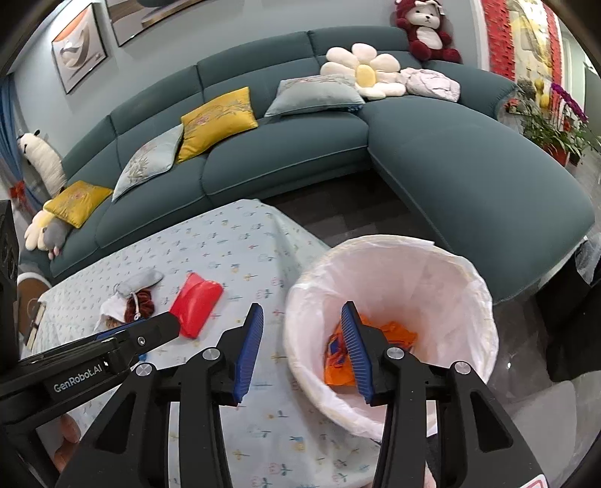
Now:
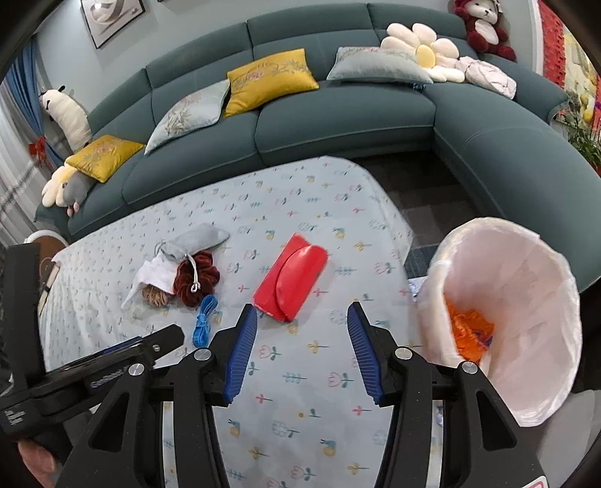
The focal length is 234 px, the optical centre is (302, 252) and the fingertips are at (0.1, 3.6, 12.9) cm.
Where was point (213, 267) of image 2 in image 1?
[150, 301]
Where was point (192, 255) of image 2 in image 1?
[135, 292]
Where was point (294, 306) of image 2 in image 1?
[194, 327]
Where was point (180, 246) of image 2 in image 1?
[127, 286]
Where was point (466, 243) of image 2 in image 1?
[343, 263]
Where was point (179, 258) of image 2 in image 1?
[126, 295]
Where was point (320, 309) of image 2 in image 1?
[215, 329]
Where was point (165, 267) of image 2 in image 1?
[119, 302]
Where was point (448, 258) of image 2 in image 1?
[310, 280]
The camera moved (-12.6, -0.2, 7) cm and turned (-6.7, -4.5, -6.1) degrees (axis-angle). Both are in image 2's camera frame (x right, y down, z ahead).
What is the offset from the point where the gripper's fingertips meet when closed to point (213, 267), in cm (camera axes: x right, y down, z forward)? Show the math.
In image 1: (150, 301)
Lens distortion: too large to triangulate
Depth ≈ 30.1 cm
Right of the camera ≈ -12.0 cm
Down from the camera ≈ 2.0 cm
Offset = (right, down, depth) - fingertips = (-12.0, 2.0, 30.1) - (0.1, 3.6, 12.9) = (-12.1, -1.6, 17.2) cm
Would closing now pinch that exact spot? no
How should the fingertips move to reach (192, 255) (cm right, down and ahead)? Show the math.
In image 1: (135, 292)
Lens distortion: too large to triangulate
Depth ≈ 29.9 cm
Right of the camera ≈ -15.2 cm
Down from the camera ≈ 0.4 cm
Offset = (right, down, depth) - fingertips = (-15.2, 0.4, 29.9) - (0.1, 3.6, 12.9) = (-15.3, -3.2, 17.0) cm
Would closing now pinch that exact spot? no
